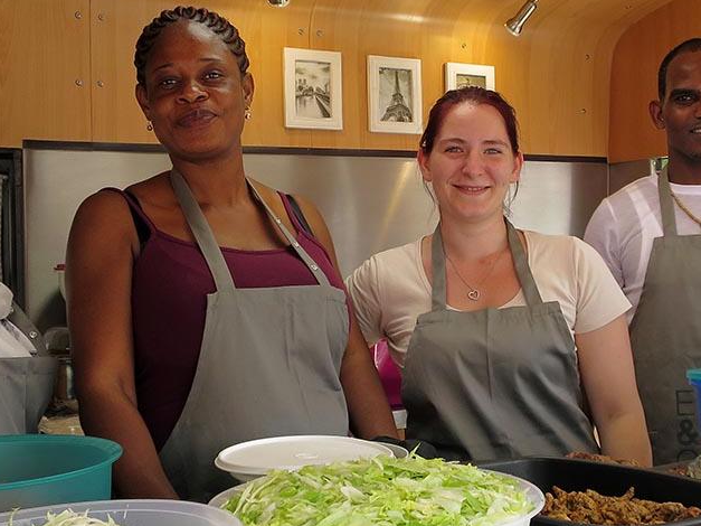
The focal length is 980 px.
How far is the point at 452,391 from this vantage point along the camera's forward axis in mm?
2049

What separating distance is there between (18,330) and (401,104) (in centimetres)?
286

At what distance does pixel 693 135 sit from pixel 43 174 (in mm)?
2438

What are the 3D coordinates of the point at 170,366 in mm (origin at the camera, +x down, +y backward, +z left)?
(191, -1807, 331)

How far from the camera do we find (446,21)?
15.3 feet

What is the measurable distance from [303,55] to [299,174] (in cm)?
52

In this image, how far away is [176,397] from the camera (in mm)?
1819

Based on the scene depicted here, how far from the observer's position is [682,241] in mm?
2481

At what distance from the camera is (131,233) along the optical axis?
1.83 meters

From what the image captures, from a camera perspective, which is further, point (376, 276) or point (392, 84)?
point (392, 84)

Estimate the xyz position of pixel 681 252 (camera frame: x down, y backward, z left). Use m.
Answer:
(-0.03, -2.48, -0.85)

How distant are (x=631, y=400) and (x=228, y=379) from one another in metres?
0.89

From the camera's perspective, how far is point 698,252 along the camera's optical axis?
2464 millimetres

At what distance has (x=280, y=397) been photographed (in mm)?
1822

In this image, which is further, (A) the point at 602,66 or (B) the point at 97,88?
(A) the point at 602,66

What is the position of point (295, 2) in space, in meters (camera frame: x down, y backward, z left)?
(-1.13, -4.27, 0.24)

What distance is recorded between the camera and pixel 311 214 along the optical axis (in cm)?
220

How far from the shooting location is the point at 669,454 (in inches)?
94.1

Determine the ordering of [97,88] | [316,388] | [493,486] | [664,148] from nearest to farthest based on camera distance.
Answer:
[493,486] → [316,388] → [97,88] → [664,148]

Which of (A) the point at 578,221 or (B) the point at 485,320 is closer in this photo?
(B) the point at 485,320

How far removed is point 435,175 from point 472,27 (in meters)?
2.75

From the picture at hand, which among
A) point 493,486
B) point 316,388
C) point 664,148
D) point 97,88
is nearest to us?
point 493,486

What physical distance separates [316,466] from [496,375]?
915 millimetres
